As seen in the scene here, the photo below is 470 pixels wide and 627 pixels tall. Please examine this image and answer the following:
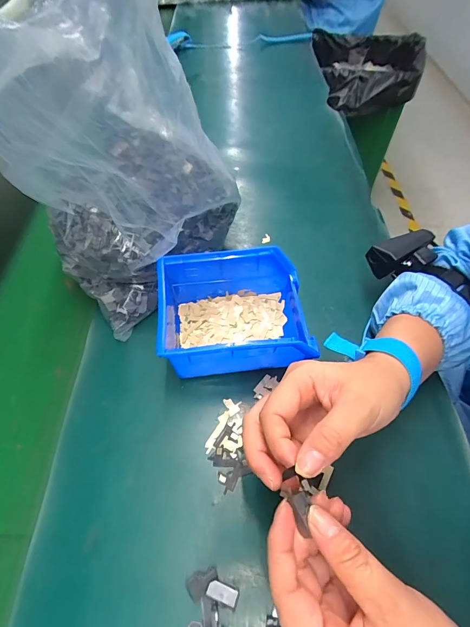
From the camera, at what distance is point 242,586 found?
0.238m

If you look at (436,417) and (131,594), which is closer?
(131,594)

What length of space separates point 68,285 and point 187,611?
33.4 cm

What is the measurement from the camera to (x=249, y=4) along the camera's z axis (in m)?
1.023

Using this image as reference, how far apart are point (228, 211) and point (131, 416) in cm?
22.9

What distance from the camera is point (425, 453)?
28.4 cm

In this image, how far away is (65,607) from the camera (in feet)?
0.761

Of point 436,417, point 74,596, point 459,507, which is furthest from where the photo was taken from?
point 436,417

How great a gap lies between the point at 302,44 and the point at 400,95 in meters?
0.422

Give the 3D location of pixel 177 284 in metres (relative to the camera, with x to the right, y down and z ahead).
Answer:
(-0.059, -0.030, 0.346)

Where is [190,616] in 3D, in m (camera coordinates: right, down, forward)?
(-0.031, 0.210, 0.232)

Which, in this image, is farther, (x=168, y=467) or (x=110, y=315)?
(x=110, y=315)

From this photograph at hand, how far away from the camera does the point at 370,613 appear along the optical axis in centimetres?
15.5

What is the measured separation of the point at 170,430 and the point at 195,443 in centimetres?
2.6

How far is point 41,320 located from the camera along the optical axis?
1.233 ft

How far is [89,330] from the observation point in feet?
1.188

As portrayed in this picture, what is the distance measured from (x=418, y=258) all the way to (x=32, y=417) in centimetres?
40.1

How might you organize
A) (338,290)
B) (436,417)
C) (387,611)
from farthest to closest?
(338,290) → (436,417) → (387,611)

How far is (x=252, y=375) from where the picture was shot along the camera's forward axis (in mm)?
328

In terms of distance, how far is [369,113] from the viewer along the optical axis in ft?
3.520

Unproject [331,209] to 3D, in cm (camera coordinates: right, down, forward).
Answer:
(13.8, -15.0, 48.1)

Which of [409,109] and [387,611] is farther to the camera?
[409,109]

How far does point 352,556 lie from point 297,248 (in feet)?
1.089
